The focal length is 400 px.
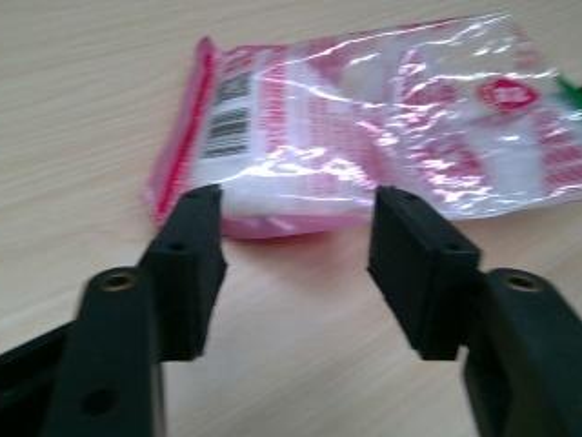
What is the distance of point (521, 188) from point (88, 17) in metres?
0.322

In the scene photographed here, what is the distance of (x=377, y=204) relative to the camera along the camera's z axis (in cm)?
10.3

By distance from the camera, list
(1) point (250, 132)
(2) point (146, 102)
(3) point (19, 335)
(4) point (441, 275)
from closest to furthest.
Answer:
(4) point (441, 275) → (3) point (19, 335) → (1) point (250, 132) → (2) point (146, 102)

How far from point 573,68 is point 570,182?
21.5 centimetres

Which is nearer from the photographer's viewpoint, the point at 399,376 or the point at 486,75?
the point at 399,376

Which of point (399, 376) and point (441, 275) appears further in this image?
point (399, 376)

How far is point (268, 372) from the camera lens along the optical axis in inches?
5.92

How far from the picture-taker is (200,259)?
0.080 meters

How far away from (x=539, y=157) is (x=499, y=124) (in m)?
0.026

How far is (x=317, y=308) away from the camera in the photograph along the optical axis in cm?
16.9

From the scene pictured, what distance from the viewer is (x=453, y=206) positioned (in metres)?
0.164

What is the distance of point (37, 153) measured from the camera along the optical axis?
0.208m

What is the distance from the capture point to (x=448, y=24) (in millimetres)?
205

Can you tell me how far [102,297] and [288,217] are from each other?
0.348 ft

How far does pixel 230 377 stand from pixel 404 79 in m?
0.162

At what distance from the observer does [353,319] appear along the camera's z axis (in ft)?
0.550

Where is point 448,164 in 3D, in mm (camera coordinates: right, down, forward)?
(70, -24, 179)

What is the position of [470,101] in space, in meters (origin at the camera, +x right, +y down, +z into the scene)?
(0.089, -0.058, 0.200)

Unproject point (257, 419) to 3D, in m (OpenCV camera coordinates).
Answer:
(-0.012, 0.072, 0.140)

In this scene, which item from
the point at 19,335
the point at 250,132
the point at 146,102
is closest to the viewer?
the point at 19,335

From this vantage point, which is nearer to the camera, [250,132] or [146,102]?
[250,132]

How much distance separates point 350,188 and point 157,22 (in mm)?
234

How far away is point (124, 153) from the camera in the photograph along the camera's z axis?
0.214 metres
